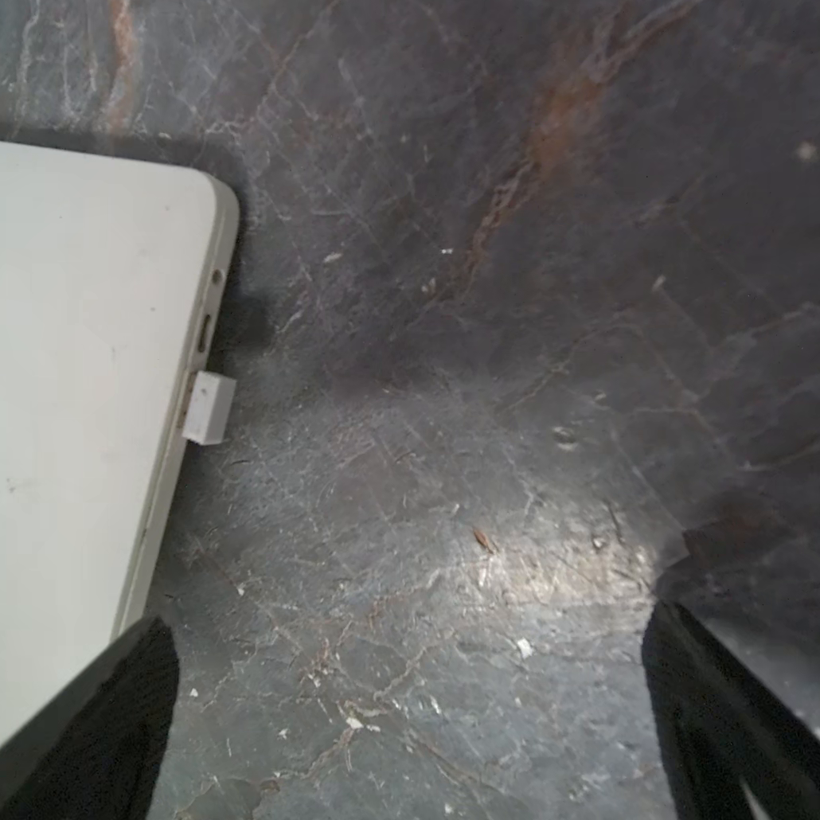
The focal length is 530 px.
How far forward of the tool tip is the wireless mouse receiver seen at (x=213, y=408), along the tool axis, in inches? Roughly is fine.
2 inches.

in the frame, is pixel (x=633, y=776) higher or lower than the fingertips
Lower.

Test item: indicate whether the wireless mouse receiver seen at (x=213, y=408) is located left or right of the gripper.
Left.

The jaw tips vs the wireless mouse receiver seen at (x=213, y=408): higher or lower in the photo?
Lower.

